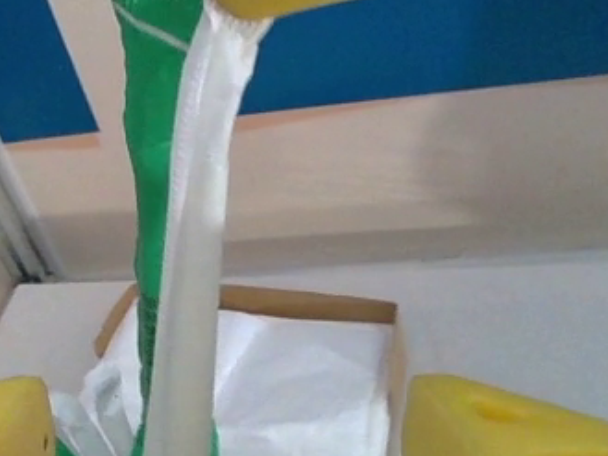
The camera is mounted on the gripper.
[request] please estimate depth for the spot at (588,23)
Answer in a sentence.
[reply] That's 20.7 inches.
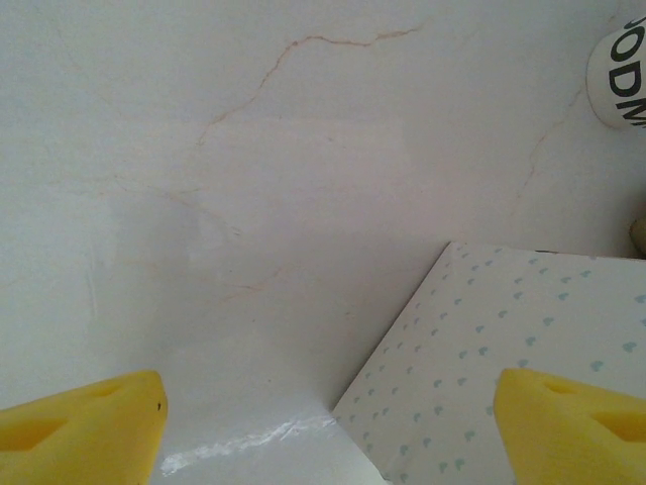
[request] please estimate depth for the spot at (326,454)
Answer in a sentence.
[reply] That's 7.7 inches.
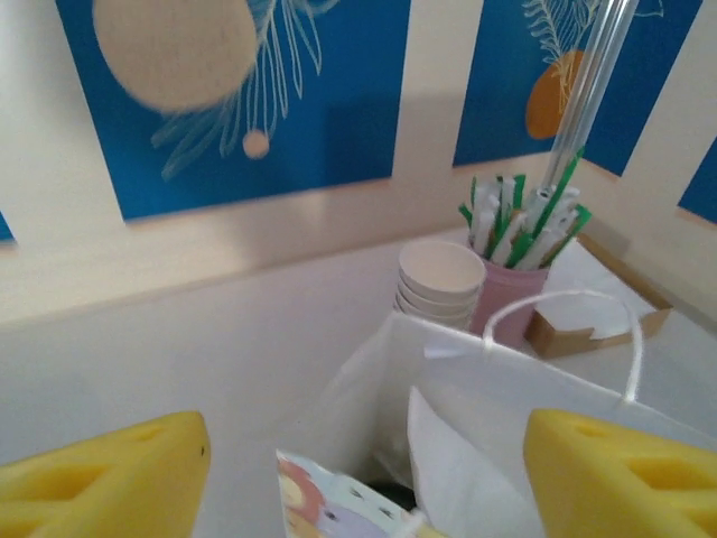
[request] please estimate depth for the spot at (590,247)
Answer in a sentence.
[reply] That's 30.2 inches.
